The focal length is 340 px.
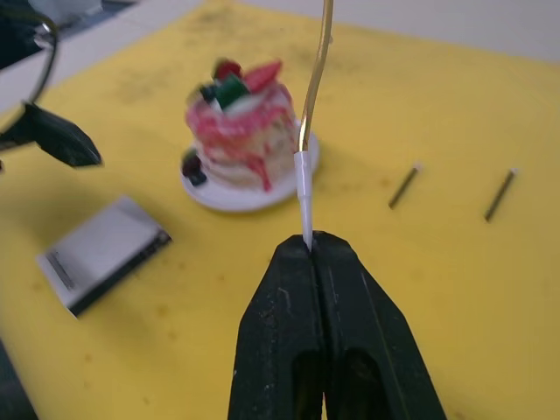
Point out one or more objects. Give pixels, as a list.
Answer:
- golden candle (317, 79)

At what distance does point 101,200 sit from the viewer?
0.312m

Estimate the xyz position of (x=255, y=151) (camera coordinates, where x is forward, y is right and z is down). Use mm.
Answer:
(249, -19, -42)

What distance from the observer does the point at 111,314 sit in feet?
0.782

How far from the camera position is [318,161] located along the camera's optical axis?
0.990 ft

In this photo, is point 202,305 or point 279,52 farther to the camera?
point 279,52

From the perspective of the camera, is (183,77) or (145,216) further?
(183,77)

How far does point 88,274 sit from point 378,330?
0.253 metres

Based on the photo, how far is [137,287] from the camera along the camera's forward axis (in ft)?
0.819

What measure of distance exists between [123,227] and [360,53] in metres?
0.323

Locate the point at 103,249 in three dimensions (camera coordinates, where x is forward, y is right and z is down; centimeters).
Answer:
(26.8, -14.2, 3.2)

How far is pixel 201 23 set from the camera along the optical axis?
20.85 inches

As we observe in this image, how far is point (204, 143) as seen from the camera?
255 millimetres

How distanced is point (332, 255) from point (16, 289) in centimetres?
29.1

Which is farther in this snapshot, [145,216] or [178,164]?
[178,164]

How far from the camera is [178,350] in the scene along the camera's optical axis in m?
0.216

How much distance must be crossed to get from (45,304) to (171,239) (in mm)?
103

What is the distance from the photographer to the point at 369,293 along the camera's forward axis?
0.069 meters
